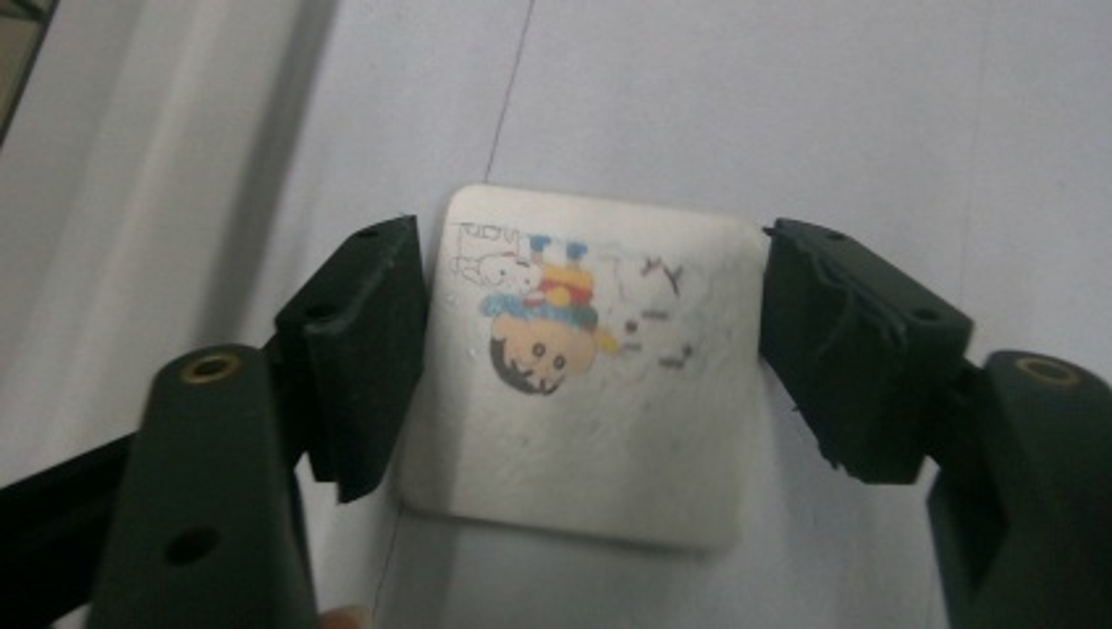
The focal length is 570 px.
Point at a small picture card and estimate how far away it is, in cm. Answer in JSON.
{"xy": [588, 402], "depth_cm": 8.4}
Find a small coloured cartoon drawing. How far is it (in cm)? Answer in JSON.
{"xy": [549, 336], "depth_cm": 8.7}
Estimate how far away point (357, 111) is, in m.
0.112
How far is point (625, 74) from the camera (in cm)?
11.3
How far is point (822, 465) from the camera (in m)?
0.100
